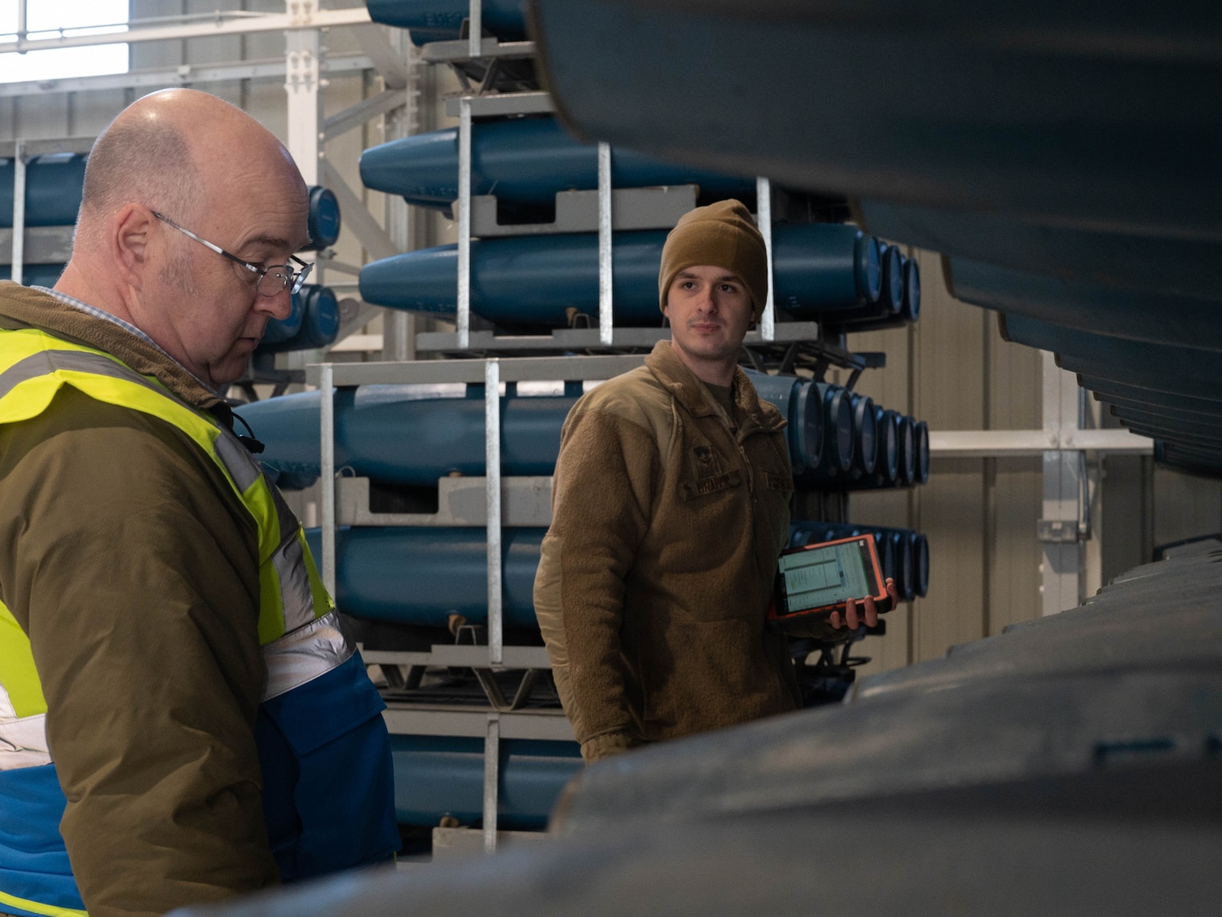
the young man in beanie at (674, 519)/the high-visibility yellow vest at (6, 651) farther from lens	young man in beanie
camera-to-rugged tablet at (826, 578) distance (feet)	8
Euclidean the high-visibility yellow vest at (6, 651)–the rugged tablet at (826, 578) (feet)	4
